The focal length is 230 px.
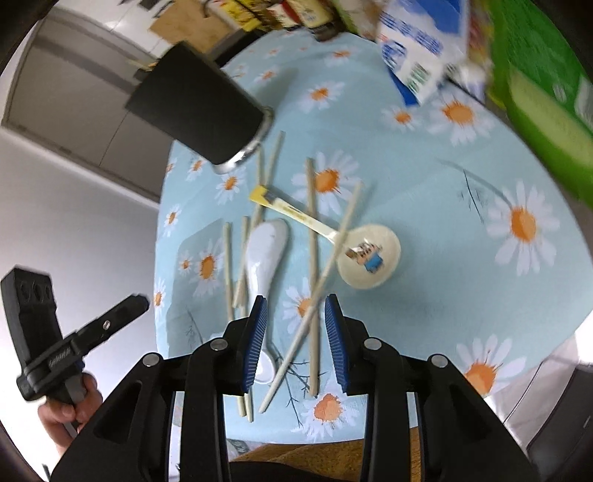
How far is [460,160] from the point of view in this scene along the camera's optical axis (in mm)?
123

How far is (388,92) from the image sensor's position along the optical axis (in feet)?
0.57

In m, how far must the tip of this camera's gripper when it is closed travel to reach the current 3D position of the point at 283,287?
0.05

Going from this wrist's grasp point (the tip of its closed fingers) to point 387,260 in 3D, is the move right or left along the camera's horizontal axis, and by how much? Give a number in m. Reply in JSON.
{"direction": "right", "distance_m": 0.055}

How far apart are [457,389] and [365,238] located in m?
0.11

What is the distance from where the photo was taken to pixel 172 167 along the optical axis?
0.43m

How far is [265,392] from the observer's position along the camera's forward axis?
155mm

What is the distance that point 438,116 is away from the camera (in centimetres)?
13.8

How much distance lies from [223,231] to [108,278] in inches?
52.13

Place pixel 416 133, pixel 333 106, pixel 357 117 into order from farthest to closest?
pixel 333 106
pixel 357 117
pixel 416 133

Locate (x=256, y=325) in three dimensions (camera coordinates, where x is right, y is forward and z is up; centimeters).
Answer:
(-1.7, 9.5, -3.5)

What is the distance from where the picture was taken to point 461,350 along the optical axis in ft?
0.31

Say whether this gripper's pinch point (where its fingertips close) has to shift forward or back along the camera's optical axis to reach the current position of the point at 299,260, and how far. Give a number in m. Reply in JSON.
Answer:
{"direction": "forward", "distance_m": 0.046}

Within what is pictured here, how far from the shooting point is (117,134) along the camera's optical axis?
0.97 m

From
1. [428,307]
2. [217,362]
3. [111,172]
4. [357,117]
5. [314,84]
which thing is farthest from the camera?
[111,172]

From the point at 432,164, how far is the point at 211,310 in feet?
0.78

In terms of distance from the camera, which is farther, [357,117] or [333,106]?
[333,106]

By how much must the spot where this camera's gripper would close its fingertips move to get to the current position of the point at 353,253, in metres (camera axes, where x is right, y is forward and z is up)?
(0.039, 0.019, 0.032)

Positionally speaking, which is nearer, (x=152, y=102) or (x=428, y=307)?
(x=428, y=307)

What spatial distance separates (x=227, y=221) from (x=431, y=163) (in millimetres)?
205

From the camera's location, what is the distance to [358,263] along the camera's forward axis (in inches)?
5.69

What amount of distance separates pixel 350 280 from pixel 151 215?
5.985 ft

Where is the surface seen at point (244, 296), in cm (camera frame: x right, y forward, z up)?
(-4.5, 19.6, -4.5)

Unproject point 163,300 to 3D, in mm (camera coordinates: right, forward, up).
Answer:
(-190, 285, -78)

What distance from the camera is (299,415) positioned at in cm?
13.3

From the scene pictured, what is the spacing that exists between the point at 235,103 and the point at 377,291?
0.784ft

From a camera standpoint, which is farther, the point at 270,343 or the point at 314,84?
the point at 314,84
